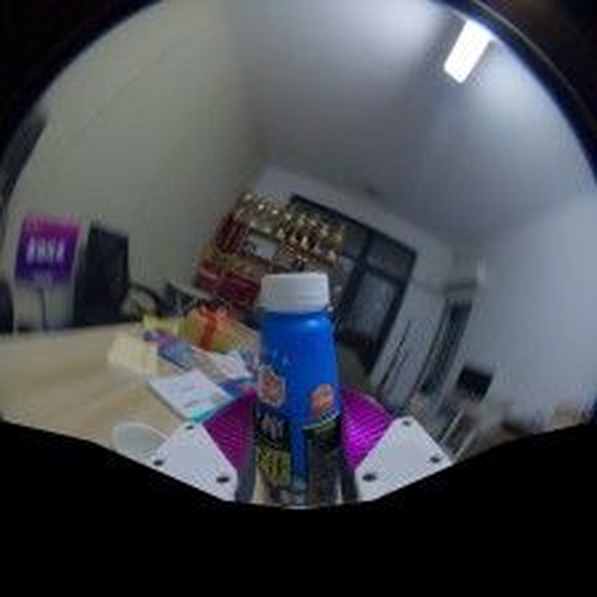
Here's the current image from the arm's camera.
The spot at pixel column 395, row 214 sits 348.7 cm from the camera.
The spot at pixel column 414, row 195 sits 274.1 cm from the camera.
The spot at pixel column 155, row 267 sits 222.9 cm from the camera.
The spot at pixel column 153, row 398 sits 38.5 cm from the camera.
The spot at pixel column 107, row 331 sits 50.3 cm from the camera.
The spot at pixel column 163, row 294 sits 260.3 cm from the camera.
